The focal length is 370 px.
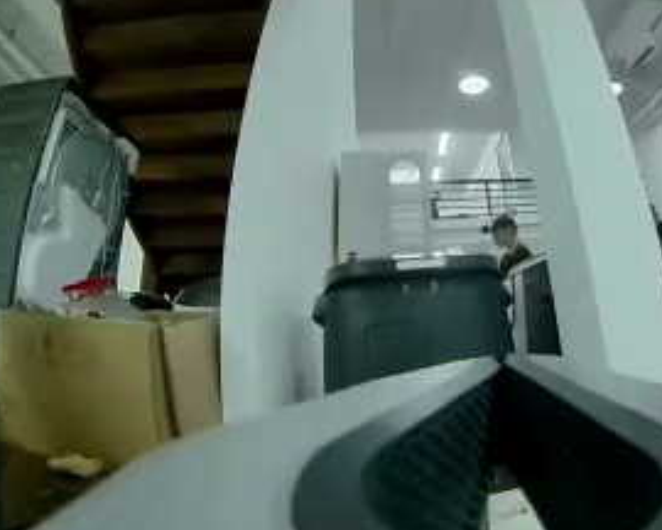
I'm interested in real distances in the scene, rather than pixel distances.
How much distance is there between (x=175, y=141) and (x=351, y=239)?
1.182 metres

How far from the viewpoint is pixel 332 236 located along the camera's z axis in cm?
209.1

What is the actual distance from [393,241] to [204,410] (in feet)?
4.550

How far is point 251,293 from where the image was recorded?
39.84 inches

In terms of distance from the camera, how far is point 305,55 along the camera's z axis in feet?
4.514

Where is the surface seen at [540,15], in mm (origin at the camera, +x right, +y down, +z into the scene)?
(547, -709, 783)

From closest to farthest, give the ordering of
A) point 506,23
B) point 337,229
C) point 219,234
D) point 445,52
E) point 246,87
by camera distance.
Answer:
point 506,23 < point 246,87 < point 337,229 < point 219,234 < point 445,52

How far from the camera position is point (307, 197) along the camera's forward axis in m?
1.566

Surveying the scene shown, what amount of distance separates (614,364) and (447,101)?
18.073ft

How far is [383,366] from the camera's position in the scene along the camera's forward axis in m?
1.003

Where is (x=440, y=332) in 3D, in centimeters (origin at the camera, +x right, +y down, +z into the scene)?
(28.3, 19.0, 100.0)

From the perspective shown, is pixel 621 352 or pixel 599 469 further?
pixel 621 352

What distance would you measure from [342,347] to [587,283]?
0.654 meters

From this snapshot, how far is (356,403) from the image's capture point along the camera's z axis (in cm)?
9.7

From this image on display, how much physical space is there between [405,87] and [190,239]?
4088 mm

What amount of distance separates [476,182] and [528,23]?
15.738 ft

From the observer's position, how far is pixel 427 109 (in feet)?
17.720

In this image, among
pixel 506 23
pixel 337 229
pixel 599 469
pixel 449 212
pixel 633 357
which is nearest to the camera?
pixel 599 469

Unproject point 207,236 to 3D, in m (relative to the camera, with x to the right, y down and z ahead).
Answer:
(-0.804, -0.165, 2.577)

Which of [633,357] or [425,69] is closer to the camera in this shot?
[633,357]

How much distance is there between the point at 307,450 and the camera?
0.262ft

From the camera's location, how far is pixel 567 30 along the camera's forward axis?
0.762m

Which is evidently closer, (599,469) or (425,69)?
(599,469)
